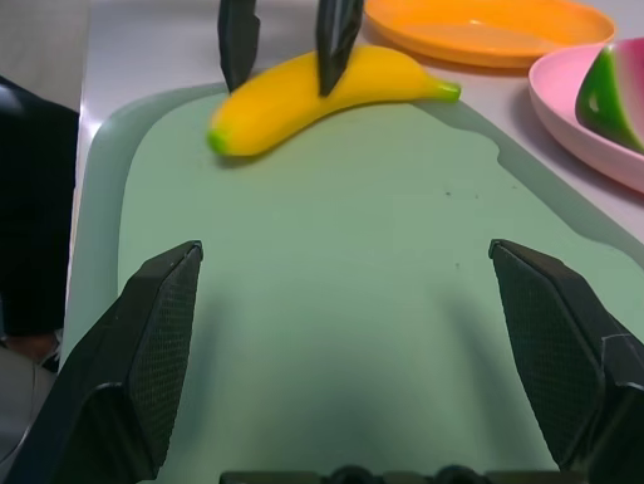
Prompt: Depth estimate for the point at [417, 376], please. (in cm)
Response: 15.0

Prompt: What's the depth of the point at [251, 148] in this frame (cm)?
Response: 22.8

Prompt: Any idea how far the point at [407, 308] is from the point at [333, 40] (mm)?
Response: 143

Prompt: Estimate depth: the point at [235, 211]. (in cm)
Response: 20.6

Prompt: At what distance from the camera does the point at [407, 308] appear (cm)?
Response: 17.0

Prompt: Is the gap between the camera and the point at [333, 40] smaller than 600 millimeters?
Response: yep

